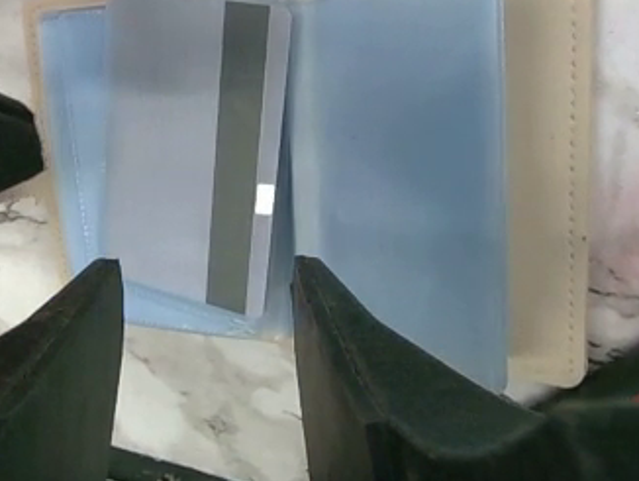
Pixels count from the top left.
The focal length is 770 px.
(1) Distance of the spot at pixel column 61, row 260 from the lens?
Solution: approx. 25.1 centimetres
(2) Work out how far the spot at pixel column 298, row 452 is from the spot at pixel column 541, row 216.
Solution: approx. 10.4 centimetres
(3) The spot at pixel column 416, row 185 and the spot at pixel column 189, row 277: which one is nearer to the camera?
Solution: the spot at pixel column 416, row 185
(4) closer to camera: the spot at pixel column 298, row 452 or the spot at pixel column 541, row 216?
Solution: the spot at pixel column 541, row 216
